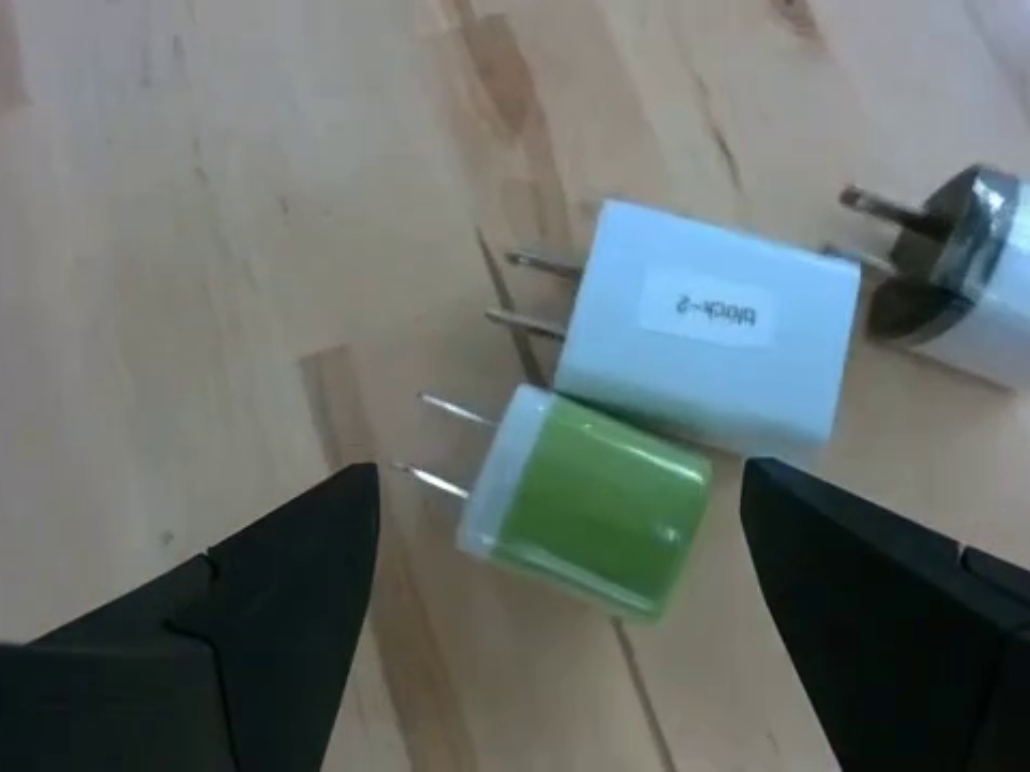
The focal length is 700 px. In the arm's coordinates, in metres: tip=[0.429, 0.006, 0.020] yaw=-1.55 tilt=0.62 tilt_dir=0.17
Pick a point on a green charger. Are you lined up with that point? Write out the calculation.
Green charger: pixel (586, 502)
Going straight down, the gripper lands at: (581, 498)
Gap right in the image: about 0.001 m
Gap up in the image: about -0.001 m
Image right, in the arm's axes = (cos(yaw), sin(yaw)) = (cos(-1.55), sin(-1.55)) = (0.021, -1.000)
Image up, in the arm's axes = (-sin(yaw), cos(yaw)) = (1.000, 0.021)
Move = gap right * image right + gap up * image up = 0.001 * (0.021, -1.000) + (-0.001) * (1.000, 0.021) = (-0.001, -0.001) m
New position = tip + move = (0.429, 0.006) + (-0.001, -0.001) = (0.428, 0.005) m
Distance to move = sqrt((-0.001)^2 + (-0.001)^2) = 0.001 m
Lined up (within 0.02 m)? 0.001 < 0.02, so yes
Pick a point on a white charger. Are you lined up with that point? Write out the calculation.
White charger: pixel (1024, 297)
Going straight down, the gripper lands at: (581, 498)
Gap right in the image: about 0.072 m
Gap up in the image: about 0.031 m
Image right, in the arm's axes = (cos(yaw), sin(yaw)) = (cos(-1.55), sin(-1.55)) = (0.021, -1.000)
Image up, in the arm's axes = (-sin(yaw), cos(yaw)) = (1.000, 0.021)
Move = gap right * image right + gap up * image up = 0.072 * (0.021, -1.000) + 0.031 * (1.000, 0.021) = (0.033, -0.071) m
New position = tip + move = (0.429, 0.006) + (0.033, -0.071) = (0.462, -0.065) m
Distance to move = sqrt(0.033^2 + (-0.071)^2) = 0.078 m
Lined up (within 0.02 m)? 0.078 >= 0.02, so no
